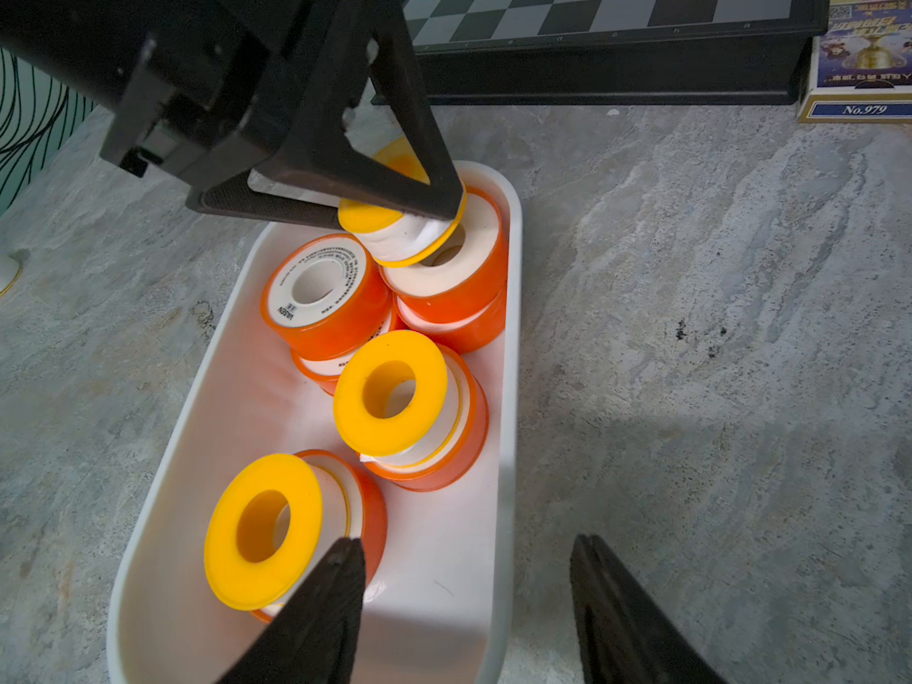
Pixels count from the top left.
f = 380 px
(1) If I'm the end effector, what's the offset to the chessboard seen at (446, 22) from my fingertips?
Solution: 0.017 m left; 0.171 m up; 0.364 m forward
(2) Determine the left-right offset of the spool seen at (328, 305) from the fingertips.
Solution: 0.072 m left
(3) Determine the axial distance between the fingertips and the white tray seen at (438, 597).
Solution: 0.046 m
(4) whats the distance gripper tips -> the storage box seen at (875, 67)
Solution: 0.343 m
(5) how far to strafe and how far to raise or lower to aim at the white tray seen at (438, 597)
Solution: 0.011 m left; 0.090 m down
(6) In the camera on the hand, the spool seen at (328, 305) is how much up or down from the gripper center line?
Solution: 0.011 m up
